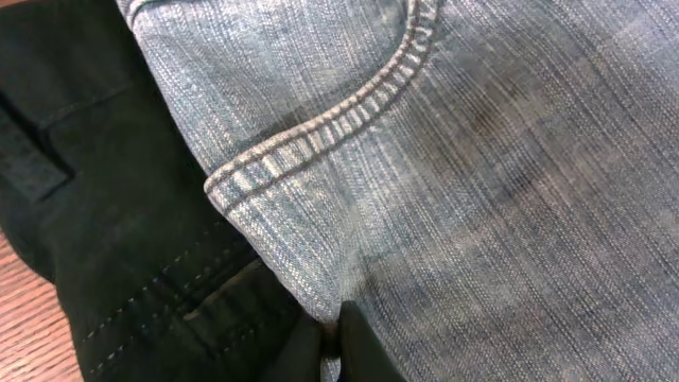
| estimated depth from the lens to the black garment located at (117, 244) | 9 centimetres |
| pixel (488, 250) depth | 10 centimetres |
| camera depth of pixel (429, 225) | 11 centimetres |
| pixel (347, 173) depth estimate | 10 centimetres |
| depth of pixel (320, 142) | 10 centimetres |
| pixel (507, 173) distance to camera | 10 centimetres |
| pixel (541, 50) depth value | 11 centimetres |
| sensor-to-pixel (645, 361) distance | 10 centimetres |
